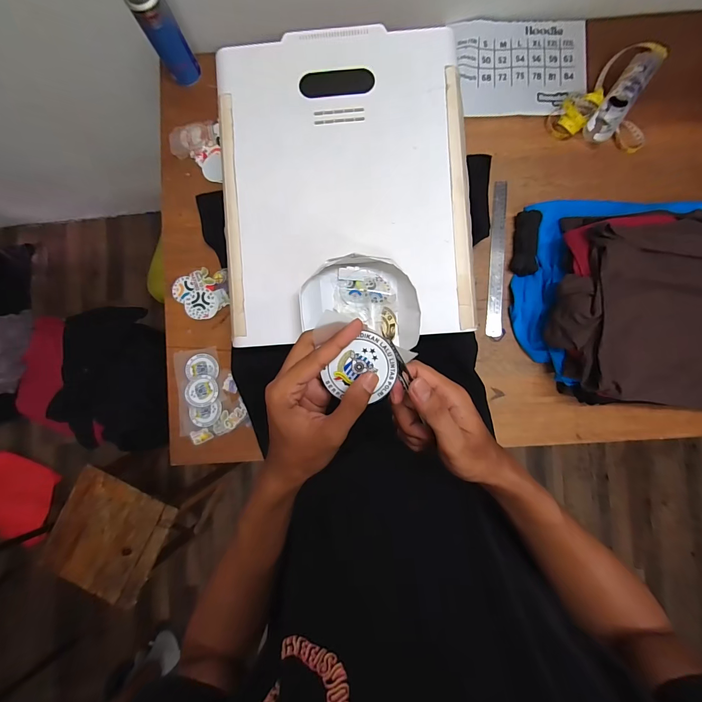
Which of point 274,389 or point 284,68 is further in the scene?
point 284,68

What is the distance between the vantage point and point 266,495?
30.6cm

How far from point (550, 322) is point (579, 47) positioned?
60.7 cm

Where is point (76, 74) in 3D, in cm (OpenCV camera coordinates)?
(-103.1, -104.1, 128.1)

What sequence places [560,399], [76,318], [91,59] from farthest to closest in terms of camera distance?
[91,59]
[76,318]
[560,399]

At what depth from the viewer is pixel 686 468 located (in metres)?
1.445

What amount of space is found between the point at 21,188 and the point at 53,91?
393 mm

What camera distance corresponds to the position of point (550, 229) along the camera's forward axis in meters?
0.690

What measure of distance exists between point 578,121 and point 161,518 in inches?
55.38

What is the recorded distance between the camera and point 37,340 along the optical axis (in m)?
0.950

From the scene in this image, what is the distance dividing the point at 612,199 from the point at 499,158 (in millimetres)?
261

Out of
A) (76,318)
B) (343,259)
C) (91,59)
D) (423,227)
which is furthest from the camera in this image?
(91,59)

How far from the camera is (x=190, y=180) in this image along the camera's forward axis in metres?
0.743

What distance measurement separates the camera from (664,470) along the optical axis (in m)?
1.429

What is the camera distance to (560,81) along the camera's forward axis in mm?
724

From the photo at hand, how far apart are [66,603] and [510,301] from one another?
2204 mm

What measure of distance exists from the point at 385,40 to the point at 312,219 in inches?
12.27

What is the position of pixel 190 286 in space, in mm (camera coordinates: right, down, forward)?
(-343, -138, 726)

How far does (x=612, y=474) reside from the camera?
1.444m

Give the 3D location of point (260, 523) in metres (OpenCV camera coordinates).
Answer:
(-0.085, 0.162, 0.320)

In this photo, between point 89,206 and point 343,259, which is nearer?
point 343,259

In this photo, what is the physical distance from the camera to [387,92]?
1.829 feet

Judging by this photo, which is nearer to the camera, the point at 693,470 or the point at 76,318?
the point at 76,318
